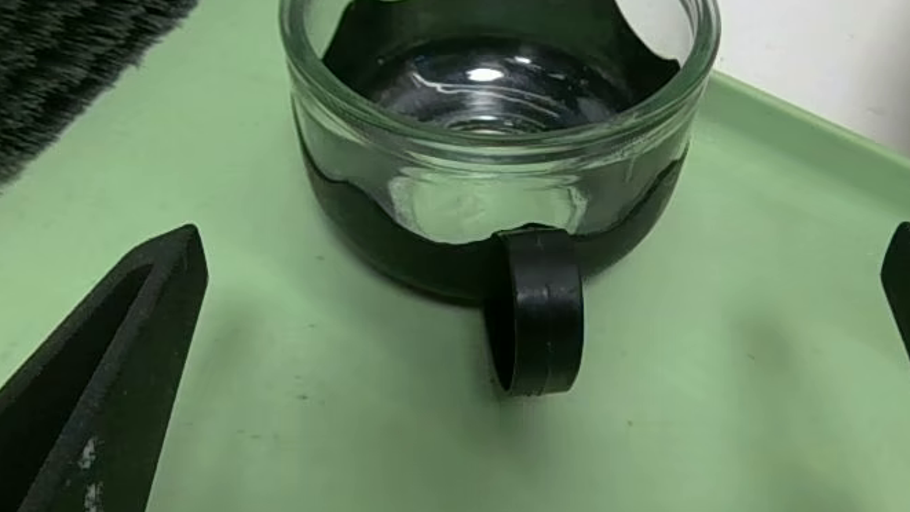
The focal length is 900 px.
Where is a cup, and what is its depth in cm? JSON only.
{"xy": [503, 15], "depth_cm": 19.3}
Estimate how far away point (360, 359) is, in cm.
18.1
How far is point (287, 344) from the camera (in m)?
0.183
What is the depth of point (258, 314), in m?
0.187
